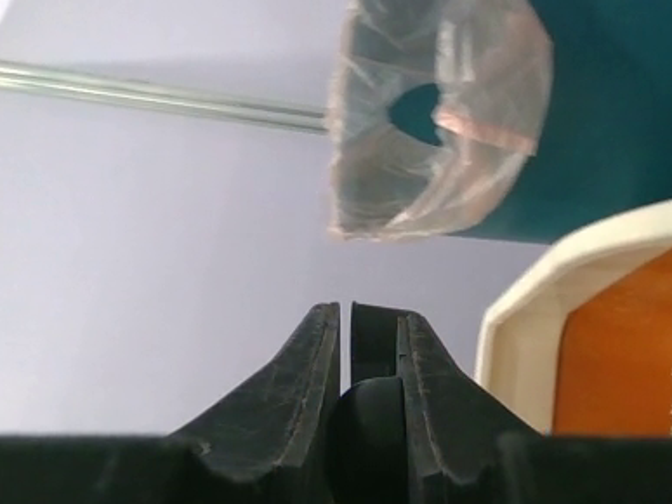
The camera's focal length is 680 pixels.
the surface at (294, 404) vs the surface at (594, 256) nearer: surface at (294, 404)
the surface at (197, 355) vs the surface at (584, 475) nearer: surface at (584, 475)
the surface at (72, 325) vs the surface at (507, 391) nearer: surface at (507, 391)
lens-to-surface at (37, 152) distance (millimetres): 1001
